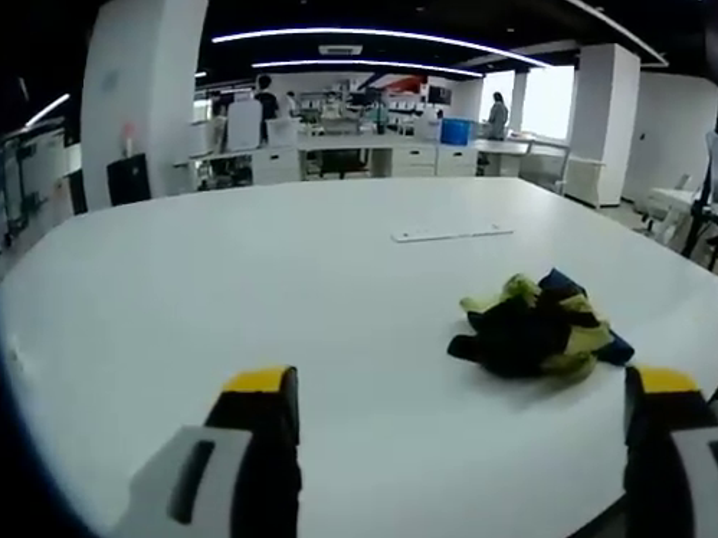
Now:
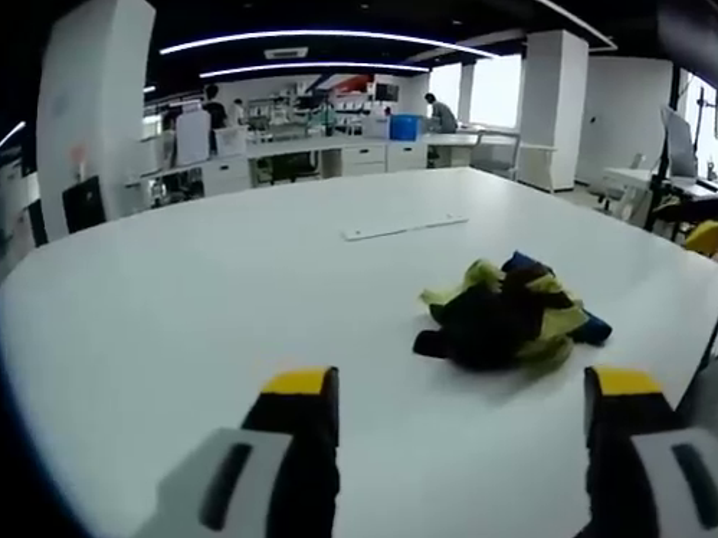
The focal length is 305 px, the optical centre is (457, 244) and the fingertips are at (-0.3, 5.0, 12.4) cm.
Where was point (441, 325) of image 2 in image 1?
[476, 332]
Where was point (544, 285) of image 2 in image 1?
[575, 304]
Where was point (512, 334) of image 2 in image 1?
[541, 346]
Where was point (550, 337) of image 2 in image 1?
[575, 353]
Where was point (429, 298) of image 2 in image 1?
[468, 305]
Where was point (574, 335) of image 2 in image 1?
[599, 354]
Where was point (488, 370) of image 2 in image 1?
[516, 377]
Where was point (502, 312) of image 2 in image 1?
[534, 325]
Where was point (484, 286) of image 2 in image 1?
[520, 300]
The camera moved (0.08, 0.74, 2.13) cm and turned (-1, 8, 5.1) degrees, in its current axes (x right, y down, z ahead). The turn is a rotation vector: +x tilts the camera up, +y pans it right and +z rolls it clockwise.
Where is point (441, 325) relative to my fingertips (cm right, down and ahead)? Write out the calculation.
Match in image 1: (476, 332)
Lens distortion: small
Without the rotation = (476, 332) rotated by (1, -8, -5.1) degrees = (441, 326)
Disparity in y = 326 - 325 = 1 px, too small to triangulate
Depth ≈ 34.5 cm
Right of the camera ≈ -1.9 cm
Down from the camera ≈ 9.5 cm
From the fingertips = (right, down, depth) - fingertips = (-1.9, 9.5, 34.5) - (-0.3, 5.0, 12.4) = (-1.6, 4.5, 22.1) cm
Would closing now pinch that exact spot? no
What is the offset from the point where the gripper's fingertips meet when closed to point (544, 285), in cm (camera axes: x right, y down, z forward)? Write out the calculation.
Match in image 1: (575, 304)
Lens distortion: too large to triangulate
Depth ≈ 29.6 cm
Right of the camera ≈ 8.7 cm
Down from the camera ≈ 4.2 cm
From the fingertips = (right, down, depth) - fingertips = (8.7, 4.2, 29.6) - (-0.3, 5.0, 12.4) = (9.0, -0.8, 17.2) cm
Would closing now pinch that exact spot? no
